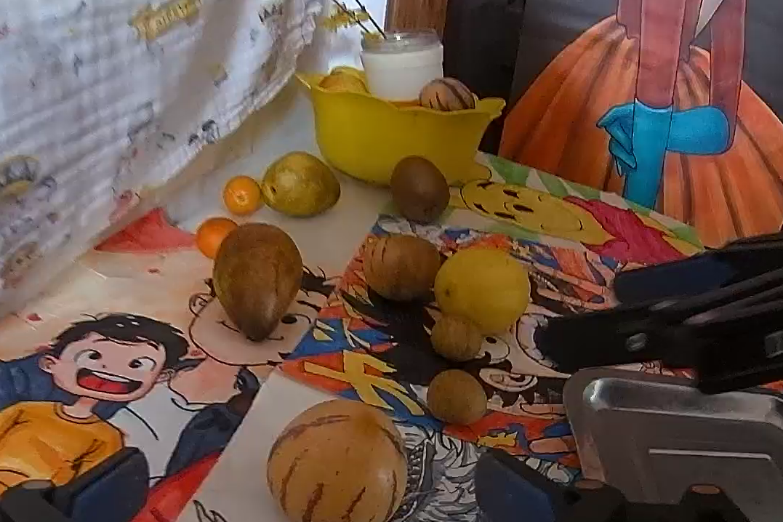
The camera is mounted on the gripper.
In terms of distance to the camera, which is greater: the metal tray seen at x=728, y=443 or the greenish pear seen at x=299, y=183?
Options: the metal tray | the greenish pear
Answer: the greenish pear
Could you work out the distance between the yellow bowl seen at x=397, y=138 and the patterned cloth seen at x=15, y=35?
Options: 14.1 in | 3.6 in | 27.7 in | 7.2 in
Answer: 14.1 in
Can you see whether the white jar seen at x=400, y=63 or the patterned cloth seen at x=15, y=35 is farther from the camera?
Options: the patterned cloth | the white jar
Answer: the white jar
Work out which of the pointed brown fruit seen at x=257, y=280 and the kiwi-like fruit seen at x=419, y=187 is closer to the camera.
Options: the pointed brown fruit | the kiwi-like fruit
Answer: the pointed brown fruit
